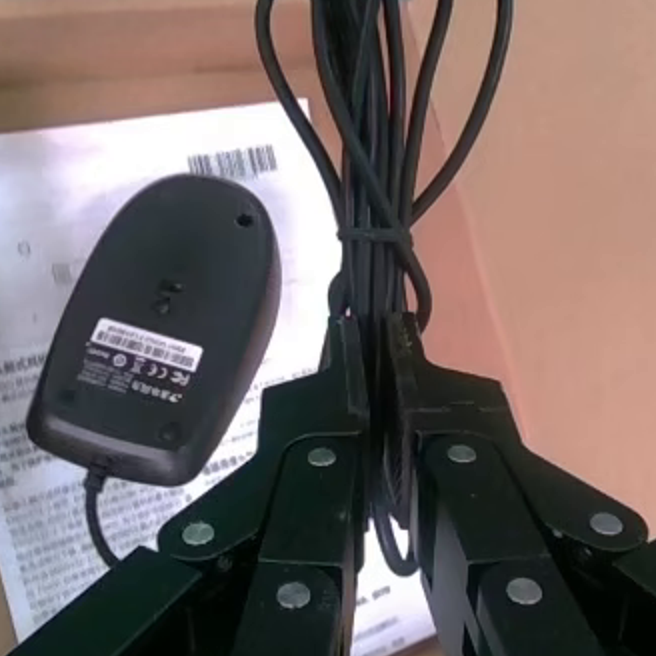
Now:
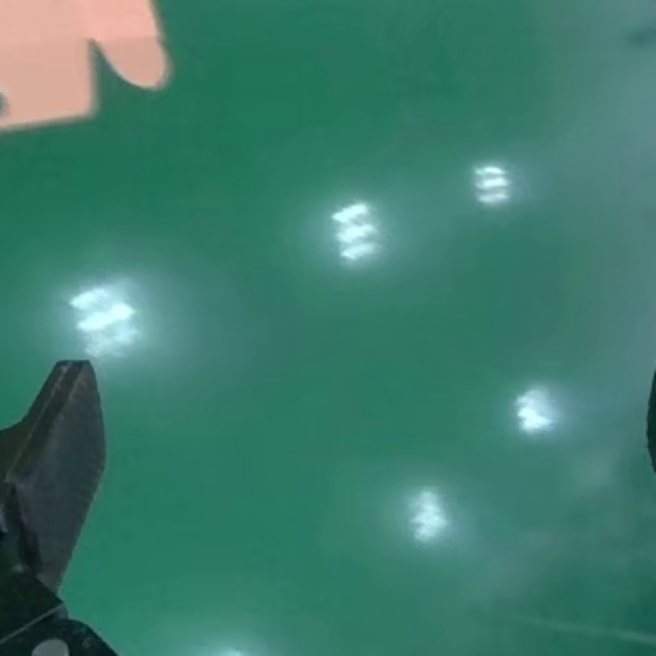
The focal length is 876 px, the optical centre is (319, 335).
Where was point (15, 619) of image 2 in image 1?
on the gripper
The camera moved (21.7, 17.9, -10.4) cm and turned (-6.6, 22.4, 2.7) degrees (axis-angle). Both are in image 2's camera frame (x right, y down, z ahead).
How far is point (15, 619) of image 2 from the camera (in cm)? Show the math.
Same point in image 1: it moves with the camera, so can't triangulate
Depth by eye ≈ 8.7 cm
